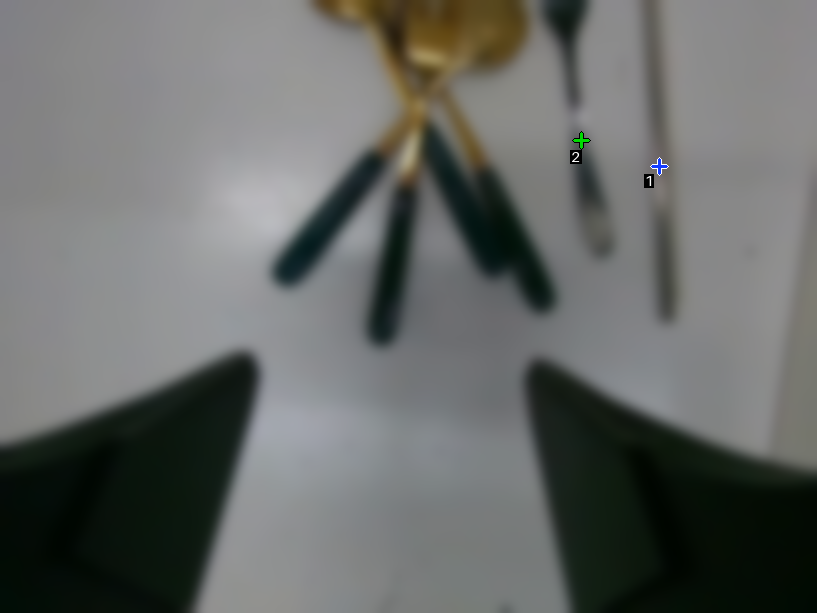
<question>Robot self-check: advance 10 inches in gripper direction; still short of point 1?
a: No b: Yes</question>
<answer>a: No</answer>
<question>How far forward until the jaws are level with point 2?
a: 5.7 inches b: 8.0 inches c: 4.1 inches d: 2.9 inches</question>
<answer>a: 5.7 inches</answer>
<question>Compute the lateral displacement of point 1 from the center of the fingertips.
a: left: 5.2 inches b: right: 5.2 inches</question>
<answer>b: right: 5.2 inches</answer>
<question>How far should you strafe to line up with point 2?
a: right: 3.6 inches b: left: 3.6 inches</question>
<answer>a: right: 3.6 inches</answer>
